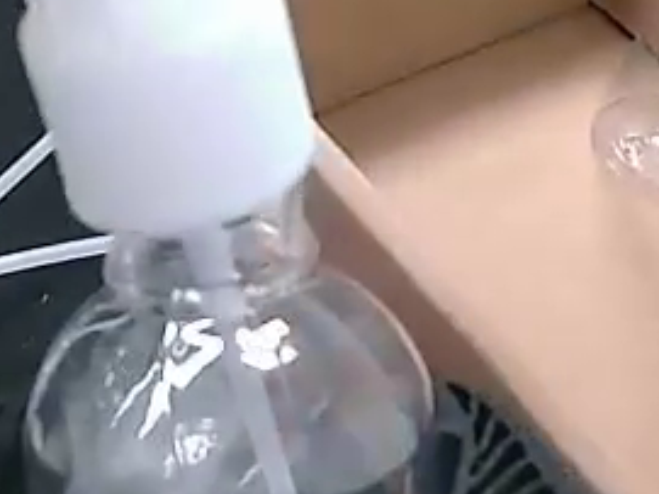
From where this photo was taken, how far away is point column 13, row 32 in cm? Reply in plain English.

It's about 24.8 cm away.

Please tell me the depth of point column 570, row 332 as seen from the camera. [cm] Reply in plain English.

23.9 cm from the camera.

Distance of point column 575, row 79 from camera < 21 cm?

No

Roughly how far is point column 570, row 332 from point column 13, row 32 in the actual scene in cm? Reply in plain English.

Looks like 14.1 cm.

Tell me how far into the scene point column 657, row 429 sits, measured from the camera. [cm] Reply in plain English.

Point column 657, row 429 sits about 22.9 cm away.

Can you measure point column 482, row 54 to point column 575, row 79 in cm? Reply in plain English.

My estimate is 2.5 cm.

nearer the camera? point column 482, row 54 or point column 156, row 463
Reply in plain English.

I'd say point column 156, row 463.

